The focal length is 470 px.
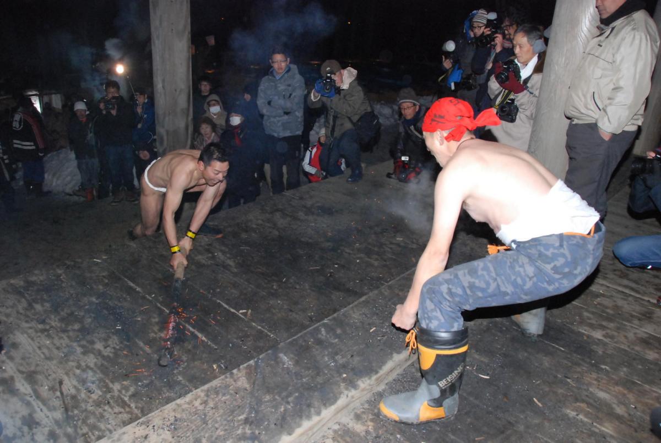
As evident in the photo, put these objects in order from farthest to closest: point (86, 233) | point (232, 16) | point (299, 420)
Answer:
point (232, 16), point (86, 233), point (299, 420)

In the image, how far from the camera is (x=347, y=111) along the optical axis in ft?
22.1

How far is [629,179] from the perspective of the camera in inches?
261

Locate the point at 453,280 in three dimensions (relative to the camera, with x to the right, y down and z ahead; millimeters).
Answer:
(665, 318, 2561)

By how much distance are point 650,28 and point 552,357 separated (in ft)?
8.55

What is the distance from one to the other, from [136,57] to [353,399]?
12.5m

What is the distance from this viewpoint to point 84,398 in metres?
2.94

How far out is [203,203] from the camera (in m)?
5.00

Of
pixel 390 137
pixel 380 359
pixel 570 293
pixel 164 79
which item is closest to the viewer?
pixel 380 359

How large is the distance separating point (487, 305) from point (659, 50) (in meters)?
6.79

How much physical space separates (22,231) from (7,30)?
5.98m

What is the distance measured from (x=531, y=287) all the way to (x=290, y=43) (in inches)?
789

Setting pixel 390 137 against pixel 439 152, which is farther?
pixel 390 137

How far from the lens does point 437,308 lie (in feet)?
8.50

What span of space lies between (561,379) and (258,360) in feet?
6.51

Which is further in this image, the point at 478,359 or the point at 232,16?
the point at 232,16

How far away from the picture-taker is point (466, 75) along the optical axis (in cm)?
618

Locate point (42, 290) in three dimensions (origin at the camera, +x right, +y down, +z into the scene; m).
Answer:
(-2.37, 0.57, 3.89)

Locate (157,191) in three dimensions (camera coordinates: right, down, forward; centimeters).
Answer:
(-201, -34, 549)

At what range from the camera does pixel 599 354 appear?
3.36 m

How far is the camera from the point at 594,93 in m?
3.64

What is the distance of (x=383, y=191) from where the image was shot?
6.30m

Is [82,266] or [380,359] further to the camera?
[82,266]
